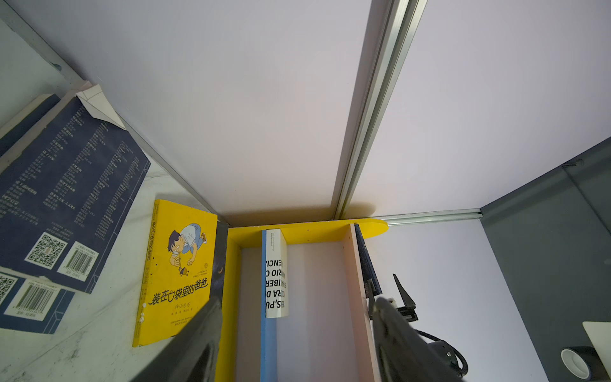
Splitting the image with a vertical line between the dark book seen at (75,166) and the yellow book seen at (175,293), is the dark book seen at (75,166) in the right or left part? left
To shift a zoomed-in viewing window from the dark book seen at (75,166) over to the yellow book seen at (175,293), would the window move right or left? right
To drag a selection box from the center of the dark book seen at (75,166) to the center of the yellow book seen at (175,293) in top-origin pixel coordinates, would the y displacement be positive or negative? positive
